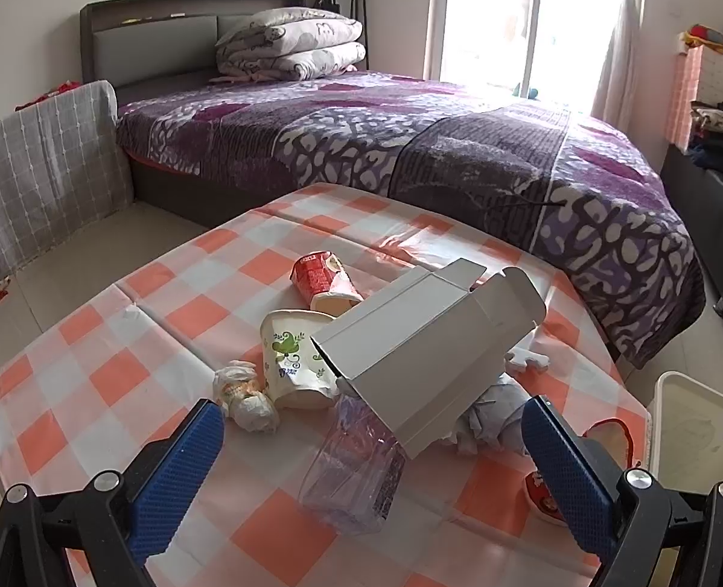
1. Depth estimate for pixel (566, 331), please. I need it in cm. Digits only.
38.0
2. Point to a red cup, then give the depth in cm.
(320, 278), 36.3 centimetres
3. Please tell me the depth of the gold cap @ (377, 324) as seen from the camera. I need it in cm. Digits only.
not in frame
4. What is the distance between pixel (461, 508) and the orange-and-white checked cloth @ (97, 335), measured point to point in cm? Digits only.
39.8
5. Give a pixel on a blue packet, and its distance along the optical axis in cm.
blue packet not found
